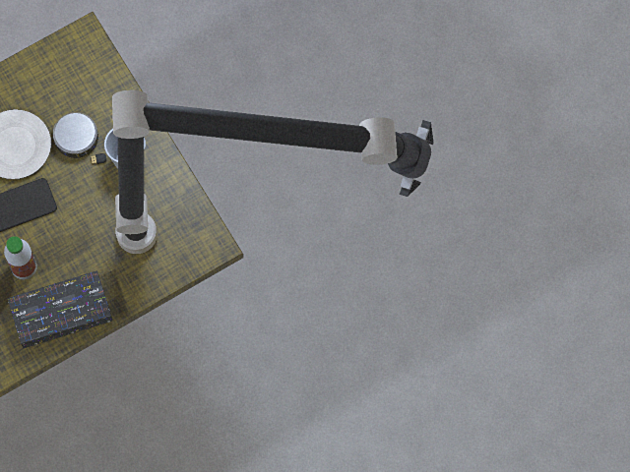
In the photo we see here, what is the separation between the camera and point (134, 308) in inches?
176.31

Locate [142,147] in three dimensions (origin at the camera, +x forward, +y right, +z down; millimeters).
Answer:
(4008, -292, -150)

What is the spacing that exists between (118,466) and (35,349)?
87.3 cm

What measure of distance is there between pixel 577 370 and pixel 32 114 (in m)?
1.46

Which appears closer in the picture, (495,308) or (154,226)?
(154,226)

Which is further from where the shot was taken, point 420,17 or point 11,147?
point 420,17

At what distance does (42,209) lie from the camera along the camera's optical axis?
178.25 inches

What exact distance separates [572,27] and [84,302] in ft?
5.43

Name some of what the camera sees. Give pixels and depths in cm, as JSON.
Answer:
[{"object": "bottle", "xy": [20, 258], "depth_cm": 438.4}, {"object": "can", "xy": [75, 135], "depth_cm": 454.4}]

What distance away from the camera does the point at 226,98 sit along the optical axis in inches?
217.59

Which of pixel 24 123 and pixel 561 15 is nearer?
pixel 24 123

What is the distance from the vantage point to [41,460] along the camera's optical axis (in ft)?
17.30

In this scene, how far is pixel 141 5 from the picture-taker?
5597 millimetres

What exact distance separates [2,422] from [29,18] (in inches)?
38.34

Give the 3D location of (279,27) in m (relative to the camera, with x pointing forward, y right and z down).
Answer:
(5.580, -0.084, -0.492)

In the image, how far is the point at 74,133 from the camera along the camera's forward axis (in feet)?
14.91

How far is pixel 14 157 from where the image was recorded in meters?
4.56

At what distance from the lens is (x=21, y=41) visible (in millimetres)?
5570
